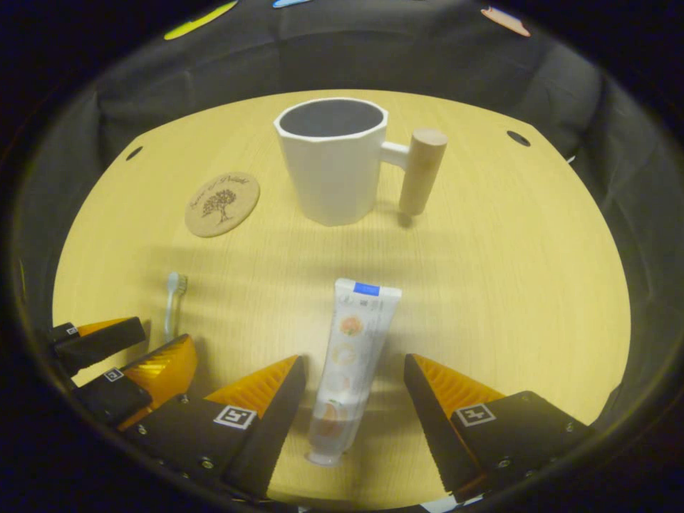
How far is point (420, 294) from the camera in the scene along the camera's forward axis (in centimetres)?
17.1

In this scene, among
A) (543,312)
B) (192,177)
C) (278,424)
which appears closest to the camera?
(278,424)

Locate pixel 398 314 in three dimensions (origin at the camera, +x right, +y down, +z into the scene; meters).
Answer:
(0.043, 0.050, 0.165)

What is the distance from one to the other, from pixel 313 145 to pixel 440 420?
174mm

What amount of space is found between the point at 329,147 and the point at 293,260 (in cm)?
10.7

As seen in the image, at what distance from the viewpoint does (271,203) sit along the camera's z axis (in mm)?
218

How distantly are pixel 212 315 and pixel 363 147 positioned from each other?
186 millimetres

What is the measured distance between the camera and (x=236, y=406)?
0.245 feet

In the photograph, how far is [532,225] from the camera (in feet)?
0.651

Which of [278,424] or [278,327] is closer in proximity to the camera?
[278,424]

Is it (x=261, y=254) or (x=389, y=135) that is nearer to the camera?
(x=261, y=254)

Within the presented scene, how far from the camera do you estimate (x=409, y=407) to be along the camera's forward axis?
0.131 metres

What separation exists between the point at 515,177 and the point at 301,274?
0.316 meters

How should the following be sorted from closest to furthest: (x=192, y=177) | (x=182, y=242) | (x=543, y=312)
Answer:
(x=543, y=312) → (x=182, y=242) → (x=192, y=177)

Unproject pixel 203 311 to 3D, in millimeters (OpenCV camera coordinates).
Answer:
(-123, 53, 169)

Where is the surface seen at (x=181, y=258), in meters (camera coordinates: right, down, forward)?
(-0.165, 0.002, 0.193)

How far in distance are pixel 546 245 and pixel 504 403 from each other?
0.230 metres

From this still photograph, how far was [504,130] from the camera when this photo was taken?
1.002 ft

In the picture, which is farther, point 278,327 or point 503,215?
point 503,215

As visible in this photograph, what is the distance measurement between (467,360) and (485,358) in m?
0.018

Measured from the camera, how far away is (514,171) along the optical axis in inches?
9.51

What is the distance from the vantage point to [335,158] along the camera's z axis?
0.431 ft

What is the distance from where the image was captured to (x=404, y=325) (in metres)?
0.161
